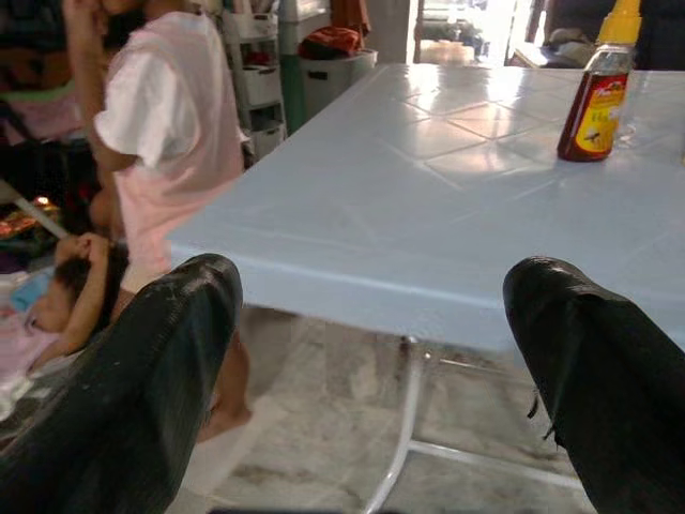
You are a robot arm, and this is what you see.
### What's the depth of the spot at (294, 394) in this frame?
102.9 centimetres

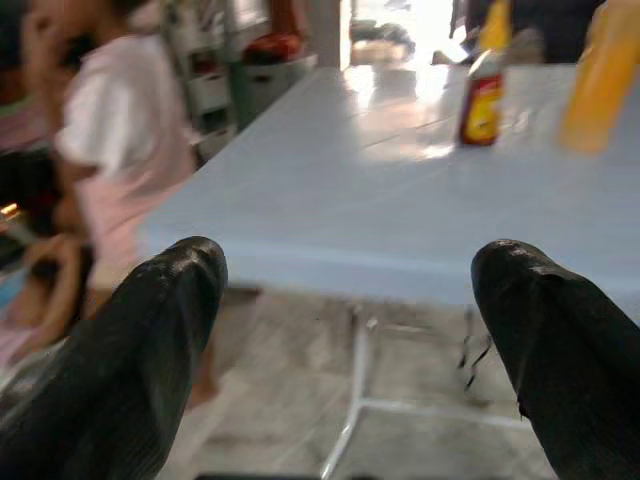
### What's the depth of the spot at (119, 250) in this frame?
76.1 centimetres

